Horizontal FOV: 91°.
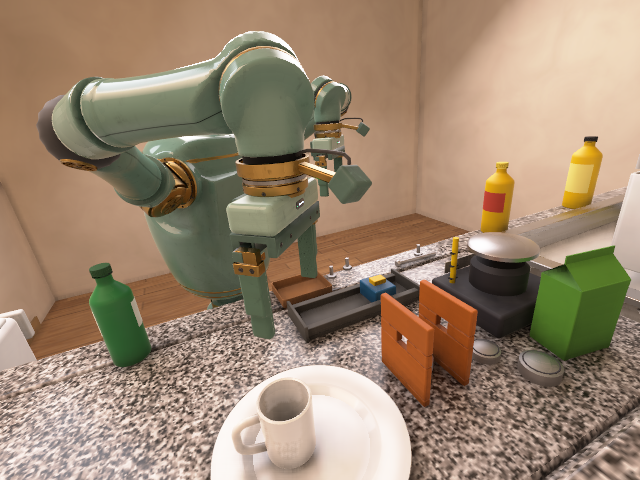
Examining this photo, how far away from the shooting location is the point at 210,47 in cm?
264.3

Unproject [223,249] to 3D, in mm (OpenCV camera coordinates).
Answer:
(-264, 26, 866)

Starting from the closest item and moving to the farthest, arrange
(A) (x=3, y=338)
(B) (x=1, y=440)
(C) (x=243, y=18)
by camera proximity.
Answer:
(B) (x=1, y=440) → (A) (x=3, y=338) → (C) (x=243, y=18)

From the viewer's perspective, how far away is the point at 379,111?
11.414 feet

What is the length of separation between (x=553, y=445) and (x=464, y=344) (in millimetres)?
151

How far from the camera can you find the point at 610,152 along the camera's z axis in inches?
85.39

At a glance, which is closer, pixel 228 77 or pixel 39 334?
pixel 228 77

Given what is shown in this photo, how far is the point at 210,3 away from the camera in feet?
8.371

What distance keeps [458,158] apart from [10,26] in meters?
3.788

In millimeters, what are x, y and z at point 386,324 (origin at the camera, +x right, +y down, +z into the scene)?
(108, 138, 515)

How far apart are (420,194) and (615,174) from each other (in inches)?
77.91

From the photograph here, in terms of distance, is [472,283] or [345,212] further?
[345,212]

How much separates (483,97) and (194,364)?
3298 millimetres

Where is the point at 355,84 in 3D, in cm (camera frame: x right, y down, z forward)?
(36.7, -160.6, 326.9)

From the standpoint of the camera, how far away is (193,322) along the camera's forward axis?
0.722m

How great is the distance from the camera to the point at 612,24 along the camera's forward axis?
2013mm

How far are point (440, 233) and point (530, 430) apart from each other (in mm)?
3194

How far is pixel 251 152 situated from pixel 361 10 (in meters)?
3.552

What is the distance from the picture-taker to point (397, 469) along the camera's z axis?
14.90 inches

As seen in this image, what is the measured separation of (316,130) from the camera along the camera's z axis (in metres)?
0.752

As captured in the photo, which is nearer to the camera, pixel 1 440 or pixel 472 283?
pixel 1 440

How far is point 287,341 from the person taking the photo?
2.082ft

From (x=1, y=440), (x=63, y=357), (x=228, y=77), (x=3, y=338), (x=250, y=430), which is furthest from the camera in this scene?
(x=3, y=338)
